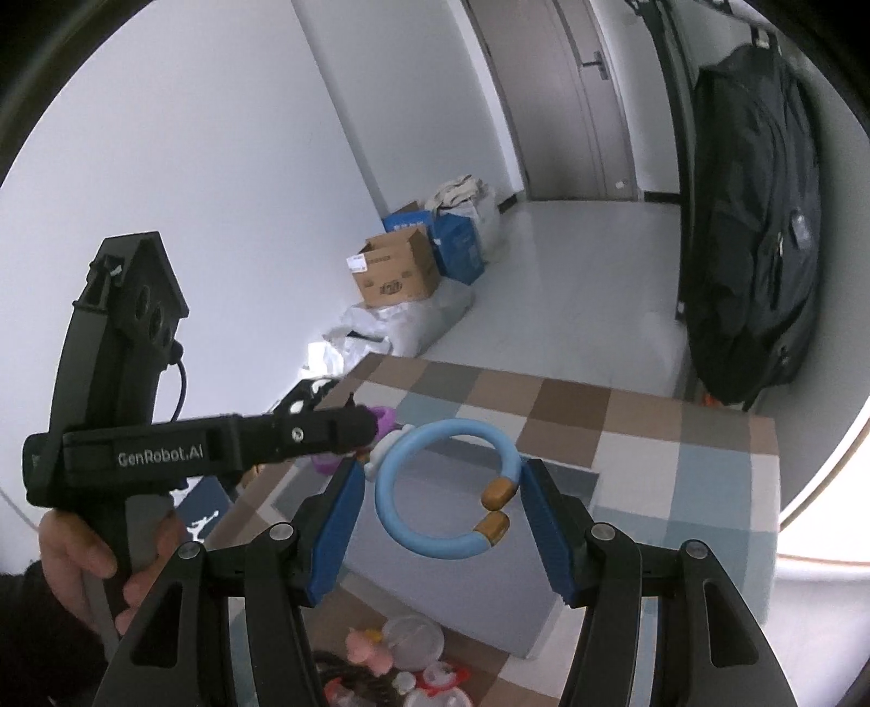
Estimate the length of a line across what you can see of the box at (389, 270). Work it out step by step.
Physical size ≈ 29.1 cm
Endpoints: (356, 281), (433, 257)
Size in the image = √((433 − 356)² + (281 − 257)²) = 81 px
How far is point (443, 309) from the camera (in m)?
1.151
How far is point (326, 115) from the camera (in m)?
0.920
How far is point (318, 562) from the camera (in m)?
0.066
